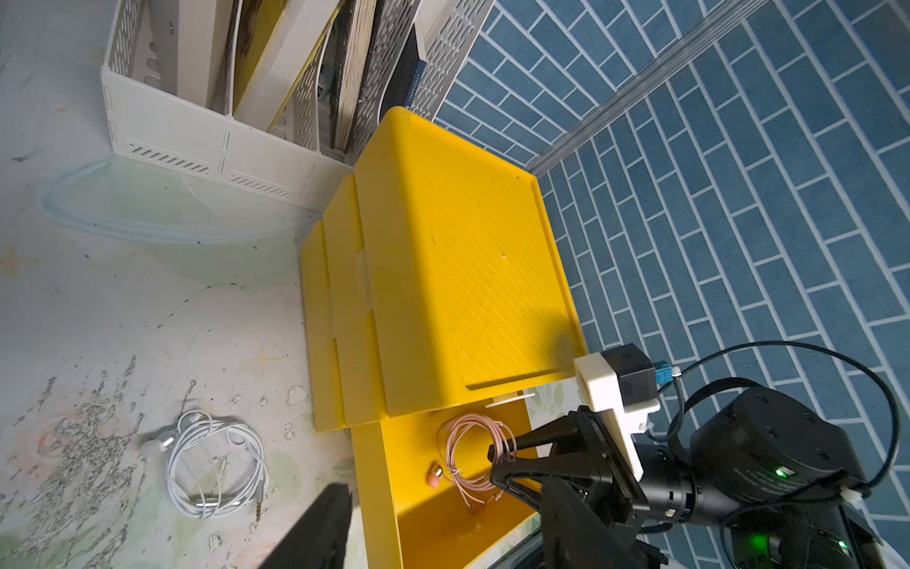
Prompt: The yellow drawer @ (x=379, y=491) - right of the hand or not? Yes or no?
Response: No

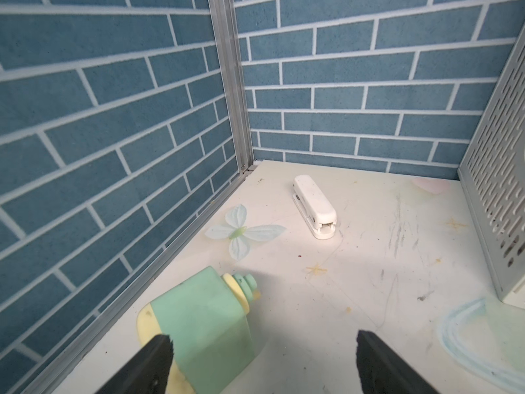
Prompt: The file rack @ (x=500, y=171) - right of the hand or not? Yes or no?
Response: Yes

